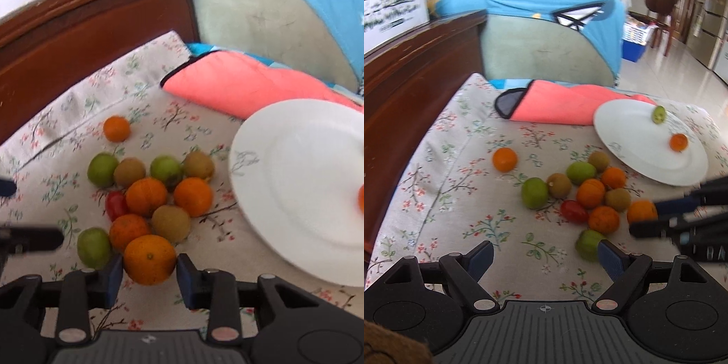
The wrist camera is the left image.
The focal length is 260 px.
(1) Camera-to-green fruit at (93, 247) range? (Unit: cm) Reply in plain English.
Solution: The distance between the camera and the green fruit at (93, 247) comes out to 18 cm.
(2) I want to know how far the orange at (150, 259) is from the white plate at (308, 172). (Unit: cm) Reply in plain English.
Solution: The distance of the orange at (150, 259) from the white plate at (308, 172) is about 16 cm.
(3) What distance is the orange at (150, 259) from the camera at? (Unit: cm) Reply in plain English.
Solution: The range from the camera to the orange at (150, 259) is 13 cm.
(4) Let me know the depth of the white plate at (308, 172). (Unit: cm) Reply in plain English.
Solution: From the viewpoint of this photo, the white plate at (308, 172) is 21 cm away.
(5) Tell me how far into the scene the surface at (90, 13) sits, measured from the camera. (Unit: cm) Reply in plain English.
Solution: Judging by eye, the surface at (90, 13) is 30 cm from the camera.
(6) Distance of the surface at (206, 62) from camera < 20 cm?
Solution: no
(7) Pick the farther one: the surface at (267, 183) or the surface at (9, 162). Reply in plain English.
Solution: Out of the surface at (267, 183) and the surface at (9, 162), the one further from the camera is the surface at (9, 162).
